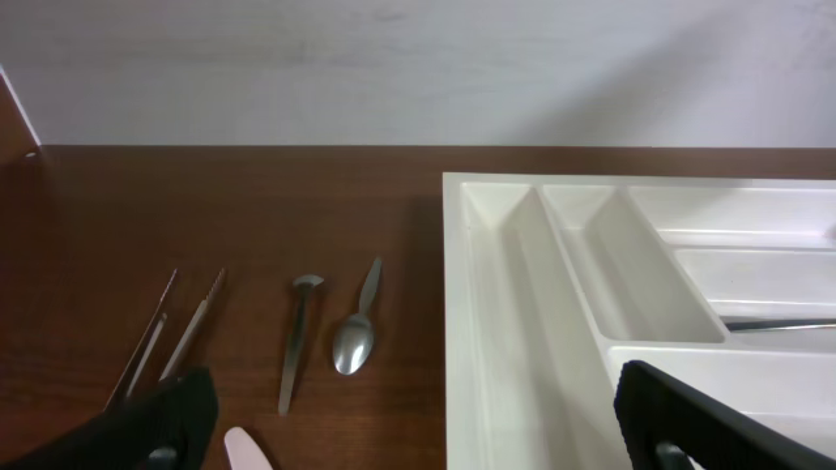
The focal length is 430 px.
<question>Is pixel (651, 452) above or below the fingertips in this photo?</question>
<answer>below</answer>
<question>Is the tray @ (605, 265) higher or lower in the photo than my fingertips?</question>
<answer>higher</answer>
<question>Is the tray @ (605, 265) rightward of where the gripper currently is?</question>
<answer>yep</answer>
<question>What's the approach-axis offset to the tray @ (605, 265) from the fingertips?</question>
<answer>27.3 cm</answer>
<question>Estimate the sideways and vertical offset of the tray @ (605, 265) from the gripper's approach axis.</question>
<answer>17.4 cm right / 12.7 cm down</answer>
